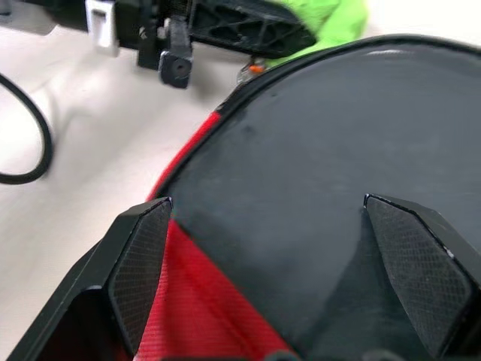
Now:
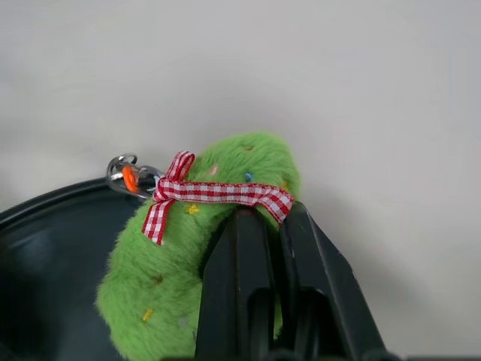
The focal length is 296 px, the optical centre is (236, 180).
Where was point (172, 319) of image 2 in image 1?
out of view
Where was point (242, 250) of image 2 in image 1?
on the gripper
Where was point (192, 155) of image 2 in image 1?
out of view
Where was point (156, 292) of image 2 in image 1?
out of view
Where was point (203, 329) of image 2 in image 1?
on the gripper
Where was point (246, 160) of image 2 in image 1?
out of view
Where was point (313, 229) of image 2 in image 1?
on the gripper
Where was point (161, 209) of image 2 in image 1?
out of view
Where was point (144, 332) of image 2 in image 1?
out of view
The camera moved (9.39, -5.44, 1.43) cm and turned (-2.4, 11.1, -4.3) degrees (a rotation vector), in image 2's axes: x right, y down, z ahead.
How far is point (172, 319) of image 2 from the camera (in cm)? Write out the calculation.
Same point in image 1: out of view, so can't triangulate
Depth by eye ≈ 8.4 cm
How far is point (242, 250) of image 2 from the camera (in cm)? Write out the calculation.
Same point in image 1: it moves with the camera, so can't triangulate
Depth by eye ≈ 6.9 cm
